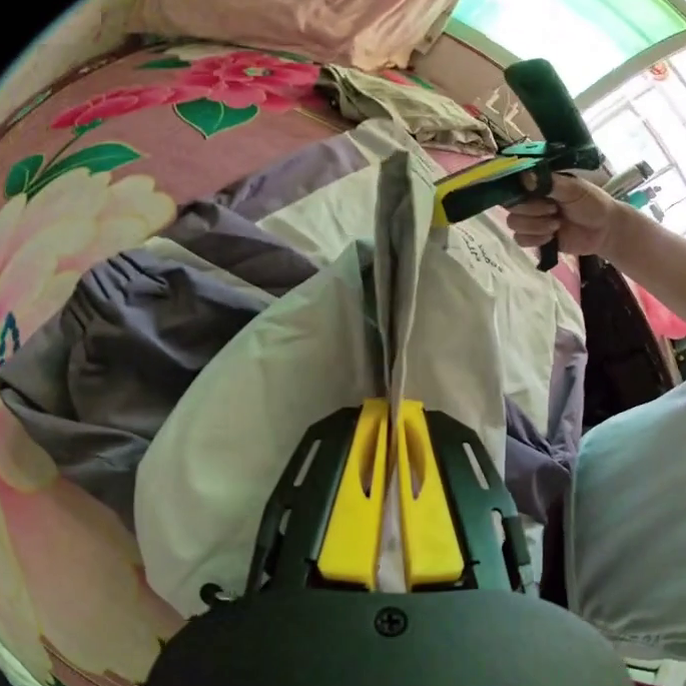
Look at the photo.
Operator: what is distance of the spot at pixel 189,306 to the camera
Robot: around 218 millimetres
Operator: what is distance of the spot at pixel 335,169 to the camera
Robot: around 410 millimetres
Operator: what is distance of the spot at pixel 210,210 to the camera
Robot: around 274 millimetres
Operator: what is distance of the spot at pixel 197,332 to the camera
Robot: around 220 millimetres
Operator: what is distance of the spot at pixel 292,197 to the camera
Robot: around 362 millimetres
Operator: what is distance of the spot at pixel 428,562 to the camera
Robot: around 51 millimetres
